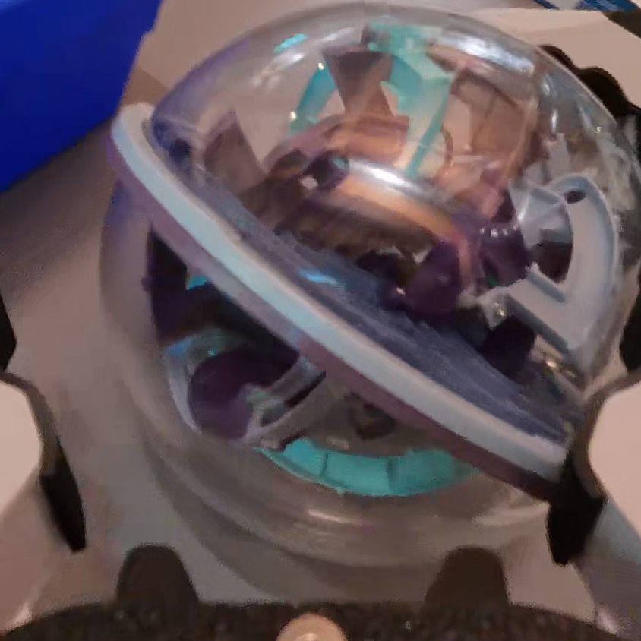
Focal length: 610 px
Of the spot at (211, 153) and the spot at (518, 42), the shallower in depth is the spot at (211, 153).
Of the spot at (355, 189) and the spot at (629, 446), the shallower in depth is the spot at (629, 446).
Along the camera's viewing axis, the spot at (528, 315) is eleven centimetres out.
